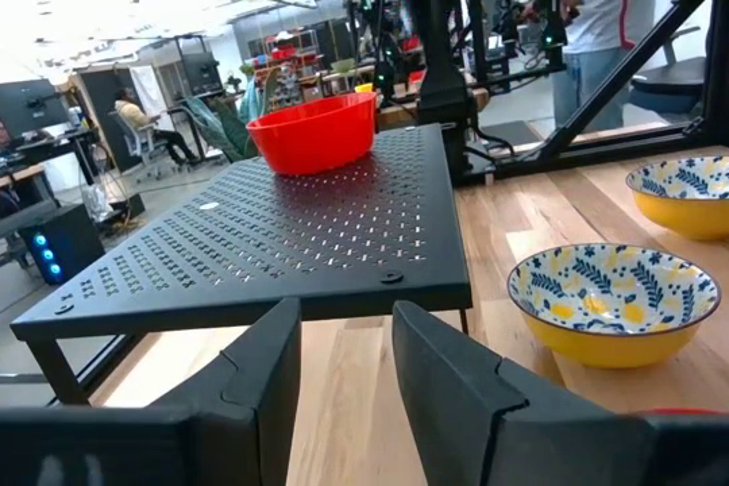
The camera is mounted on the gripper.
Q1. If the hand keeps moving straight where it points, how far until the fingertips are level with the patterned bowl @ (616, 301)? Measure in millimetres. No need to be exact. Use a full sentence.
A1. Projected onto the approach axis, the distance from the fingertips to the patterned bowl @ (616, 301) comes to 208 millimetres.

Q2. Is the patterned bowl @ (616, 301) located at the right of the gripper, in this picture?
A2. yep

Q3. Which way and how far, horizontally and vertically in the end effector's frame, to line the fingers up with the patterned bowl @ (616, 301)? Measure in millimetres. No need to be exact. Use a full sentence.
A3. In the gripper's frame, pointing the fingers straight at the patterned bowl @ (616, 301) calls for a shift of 224 millimetres right and 100 millimetres down.

